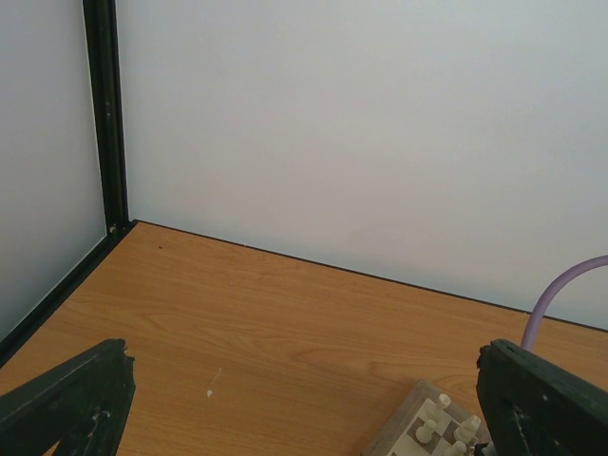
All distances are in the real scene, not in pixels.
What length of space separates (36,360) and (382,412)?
40.6 centimetres

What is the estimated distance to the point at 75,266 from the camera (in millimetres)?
607

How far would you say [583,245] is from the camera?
61.6cm

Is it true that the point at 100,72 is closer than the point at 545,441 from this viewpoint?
No

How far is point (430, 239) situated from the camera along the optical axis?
64.4 cm

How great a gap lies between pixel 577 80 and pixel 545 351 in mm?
414

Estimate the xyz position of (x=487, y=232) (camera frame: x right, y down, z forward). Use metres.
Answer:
(0.315, 0.005, 0.623)

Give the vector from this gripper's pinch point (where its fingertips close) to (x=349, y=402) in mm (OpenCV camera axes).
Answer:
(58, 177, 357)

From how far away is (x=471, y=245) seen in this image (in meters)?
0.641

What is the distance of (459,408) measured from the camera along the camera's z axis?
1.473 ft

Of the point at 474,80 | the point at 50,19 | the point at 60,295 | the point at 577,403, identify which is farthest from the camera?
the point at 60,295

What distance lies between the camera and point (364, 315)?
1.914 ft

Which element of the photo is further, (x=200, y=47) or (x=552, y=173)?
(x=552, y=173)

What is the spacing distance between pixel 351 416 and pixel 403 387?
91 mm

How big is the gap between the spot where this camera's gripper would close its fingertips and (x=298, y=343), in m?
0.435

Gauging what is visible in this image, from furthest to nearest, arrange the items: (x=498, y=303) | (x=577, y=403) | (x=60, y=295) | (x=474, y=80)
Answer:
1. (x=498, y=303)
2. (x=60, y=295)
3. (x=474, y=80)
4. (x=577, y=403)

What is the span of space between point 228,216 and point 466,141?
0.408 m

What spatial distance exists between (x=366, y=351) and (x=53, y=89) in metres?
0.543

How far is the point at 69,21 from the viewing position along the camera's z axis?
47.0 cm

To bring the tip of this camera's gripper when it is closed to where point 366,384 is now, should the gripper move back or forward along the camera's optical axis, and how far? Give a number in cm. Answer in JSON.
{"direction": "forward", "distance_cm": 38.5}

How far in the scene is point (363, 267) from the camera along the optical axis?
0.692 meters

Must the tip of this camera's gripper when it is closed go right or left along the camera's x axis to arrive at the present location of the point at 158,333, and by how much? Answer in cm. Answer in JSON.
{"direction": "left", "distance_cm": 18.5}

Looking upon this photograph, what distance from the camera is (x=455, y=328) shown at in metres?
0.604

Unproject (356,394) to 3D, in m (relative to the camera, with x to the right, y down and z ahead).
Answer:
(0.070, 0.207, 0.463)

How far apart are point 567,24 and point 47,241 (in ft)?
2.454

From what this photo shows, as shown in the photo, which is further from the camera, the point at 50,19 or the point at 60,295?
the point at 60,295

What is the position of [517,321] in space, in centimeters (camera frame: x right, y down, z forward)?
(38.1, 16.3, 64.9)
